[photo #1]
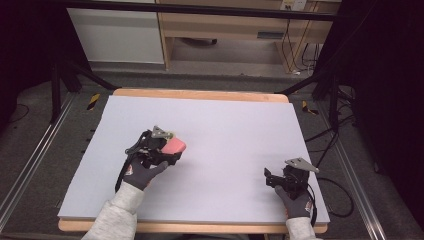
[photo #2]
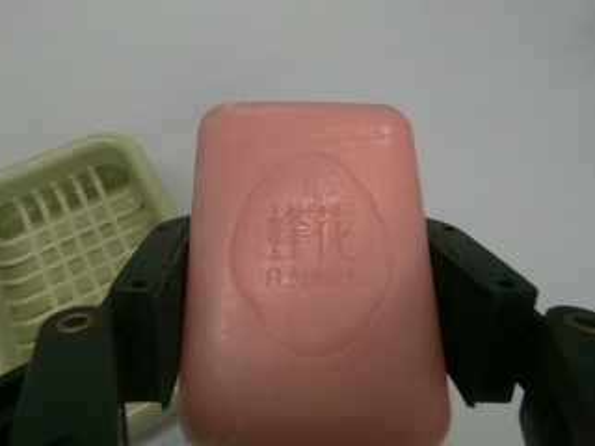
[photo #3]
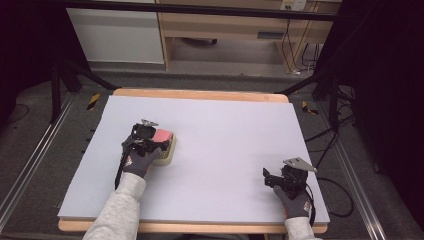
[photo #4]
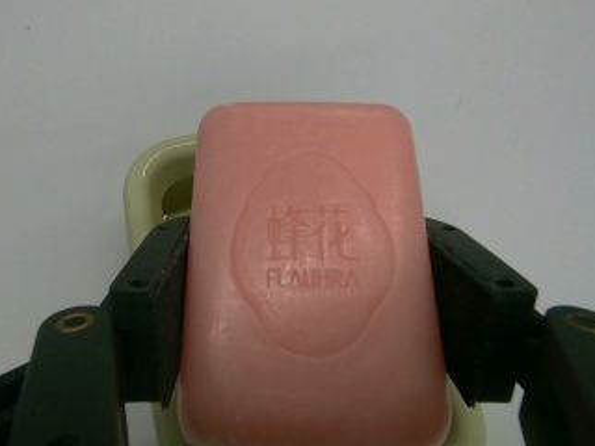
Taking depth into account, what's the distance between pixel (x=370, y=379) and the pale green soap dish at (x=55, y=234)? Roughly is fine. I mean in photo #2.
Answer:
Pixel (x=370, y=379) and the pale green soap dish at (x=55, y=234) sit about 160 mm from each other.
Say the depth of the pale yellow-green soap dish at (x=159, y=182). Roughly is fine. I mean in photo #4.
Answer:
The photo places the pale yellow-green soap dish at (x=159, y=182) at a depth of 133 mm.
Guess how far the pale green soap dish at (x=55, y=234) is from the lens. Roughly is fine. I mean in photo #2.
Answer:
In camera coordinates, the pale green soap dish at (x=55, y=234) has a depth of 171 mm.
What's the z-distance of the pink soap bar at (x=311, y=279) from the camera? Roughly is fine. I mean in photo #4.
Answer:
The z-distance from the camera to the pink soap bar at (x=311, y=279) is 72 mm.
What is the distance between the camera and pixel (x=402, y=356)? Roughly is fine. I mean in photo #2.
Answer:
The photo places pixel (x=402, y=356) at a depth of 71 mm.
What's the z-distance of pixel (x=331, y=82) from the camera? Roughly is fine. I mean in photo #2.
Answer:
Relative to the camera, pixel (x=331, y=82) sits at a depth of 252 mm.
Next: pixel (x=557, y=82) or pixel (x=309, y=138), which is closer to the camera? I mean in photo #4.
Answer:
Of pixel (x=557, y=82) and pixel (x=309, y=138), the camera is closer to pixel (x=309, y=138).
